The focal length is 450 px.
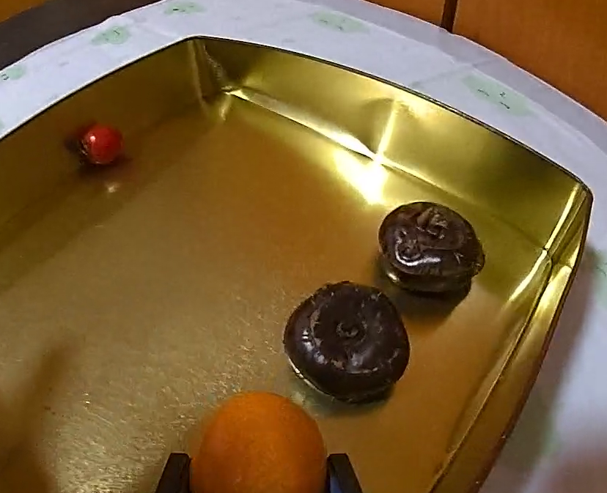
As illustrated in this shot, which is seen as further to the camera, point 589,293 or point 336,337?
point 589,293

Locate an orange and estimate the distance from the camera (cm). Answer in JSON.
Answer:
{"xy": [258, 469], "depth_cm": 9.2}

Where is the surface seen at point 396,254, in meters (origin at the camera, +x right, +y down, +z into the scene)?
(0.040, 0.003, 0.192)

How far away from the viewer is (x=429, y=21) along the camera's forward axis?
478 mm

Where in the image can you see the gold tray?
(546,304)

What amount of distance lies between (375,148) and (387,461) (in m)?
0.180

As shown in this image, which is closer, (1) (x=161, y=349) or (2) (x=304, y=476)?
(2) (x=304, y=476)

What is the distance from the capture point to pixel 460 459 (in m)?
0.139

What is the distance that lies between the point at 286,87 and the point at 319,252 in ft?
0.422

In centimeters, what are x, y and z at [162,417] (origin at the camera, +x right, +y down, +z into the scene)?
(-5.5, 6.6, 16.2)

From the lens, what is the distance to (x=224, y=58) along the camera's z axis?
0.299 meters

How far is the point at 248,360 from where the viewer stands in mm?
180

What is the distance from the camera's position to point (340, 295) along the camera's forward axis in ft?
0.540

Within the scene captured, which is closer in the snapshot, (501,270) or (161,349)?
(161,349)

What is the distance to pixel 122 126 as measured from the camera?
28.1 cm

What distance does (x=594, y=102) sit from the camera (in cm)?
36.8

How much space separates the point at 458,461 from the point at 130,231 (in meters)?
0.192

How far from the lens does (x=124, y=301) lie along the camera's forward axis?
0.199 meters

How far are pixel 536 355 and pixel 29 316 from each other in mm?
220
